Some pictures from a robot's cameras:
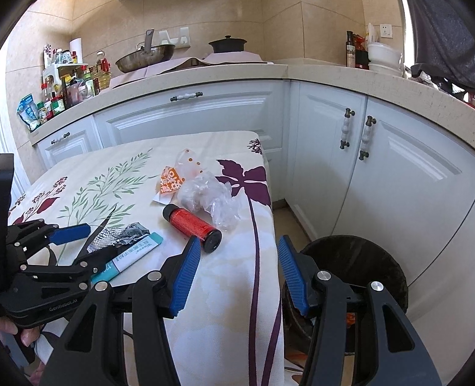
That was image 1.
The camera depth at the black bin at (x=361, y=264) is 14.0 inches.
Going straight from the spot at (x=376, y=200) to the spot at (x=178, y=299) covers 19.9 inches.
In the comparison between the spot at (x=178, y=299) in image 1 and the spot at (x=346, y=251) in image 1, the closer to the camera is the spot at (x=178, y=299) in image 1.
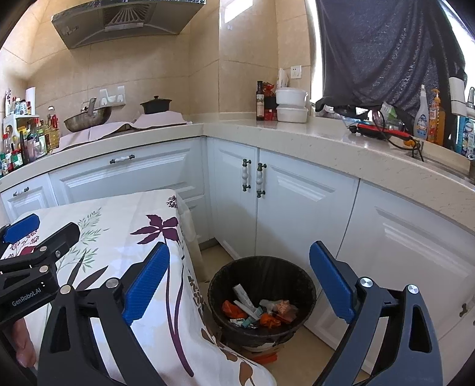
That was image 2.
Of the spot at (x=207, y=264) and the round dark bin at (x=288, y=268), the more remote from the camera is the spot at (x=207, y=264).
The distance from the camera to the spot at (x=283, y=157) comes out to 20.4 inches.
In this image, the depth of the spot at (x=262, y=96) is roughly 37.2 inches.
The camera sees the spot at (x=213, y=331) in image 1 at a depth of 4.2 inches.
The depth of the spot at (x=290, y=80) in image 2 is 39.5 inches.
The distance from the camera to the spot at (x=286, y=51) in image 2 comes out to 37.0 inches.
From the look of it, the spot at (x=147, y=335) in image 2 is 6.4 inches from the camera.
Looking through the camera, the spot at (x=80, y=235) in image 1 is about 6.3 inches away.
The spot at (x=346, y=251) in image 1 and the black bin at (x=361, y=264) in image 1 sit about 2.2 inches from each other.
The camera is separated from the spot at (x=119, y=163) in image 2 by 27.8 inches.
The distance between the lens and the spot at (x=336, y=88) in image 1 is 17.0 inches.
